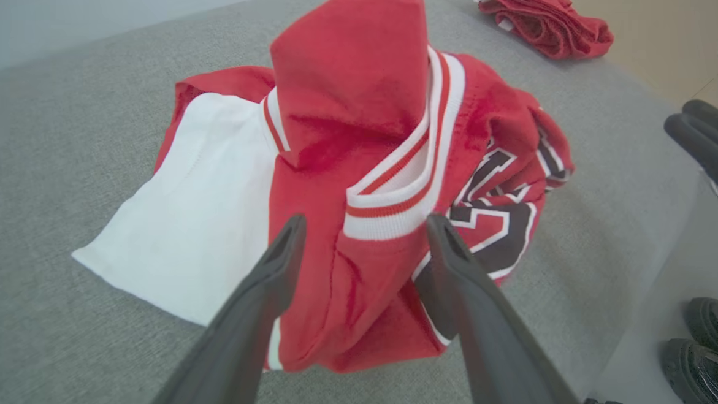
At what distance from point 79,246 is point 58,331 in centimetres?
4.4

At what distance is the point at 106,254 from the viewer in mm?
152

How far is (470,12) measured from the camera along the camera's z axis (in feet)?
1.22

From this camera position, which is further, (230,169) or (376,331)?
(230,169)

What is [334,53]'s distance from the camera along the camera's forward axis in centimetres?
12.3

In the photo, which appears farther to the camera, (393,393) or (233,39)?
(233,39)

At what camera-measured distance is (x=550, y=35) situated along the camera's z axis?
323mm

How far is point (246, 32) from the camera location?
28.3 centimetres

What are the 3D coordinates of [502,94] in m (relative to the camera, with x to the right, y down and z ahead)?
(0.068, -0.051, 0.139)

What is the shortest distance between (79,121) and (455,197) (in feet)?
0.82

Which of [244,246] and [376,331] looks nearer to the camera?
[376,331]

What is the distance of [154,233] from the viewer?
16.1 cm

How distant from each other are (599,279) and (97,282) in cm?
31.3

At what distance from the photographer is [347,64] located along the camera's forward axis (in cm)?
12.3

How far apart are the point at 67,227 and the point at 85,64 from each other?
16.5 centimetres

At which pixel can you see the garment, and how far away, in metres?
(351, 103), 0.128 metres

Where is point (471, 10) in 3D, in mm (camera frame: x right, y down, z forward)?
(143, -244, 375)

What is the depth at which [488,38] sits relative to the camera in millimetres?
339
